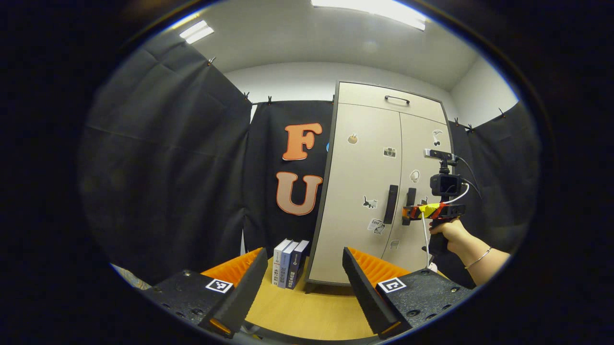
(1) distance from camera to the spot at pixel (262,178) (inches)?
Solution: 44.5
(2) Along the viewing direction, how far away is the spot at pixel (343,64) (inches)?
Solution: 53.1
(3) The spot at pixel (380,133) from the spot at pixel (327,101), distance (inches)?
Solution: 29.0
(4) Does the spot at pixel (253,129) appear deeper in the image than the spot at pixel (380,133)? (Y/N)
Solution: Y
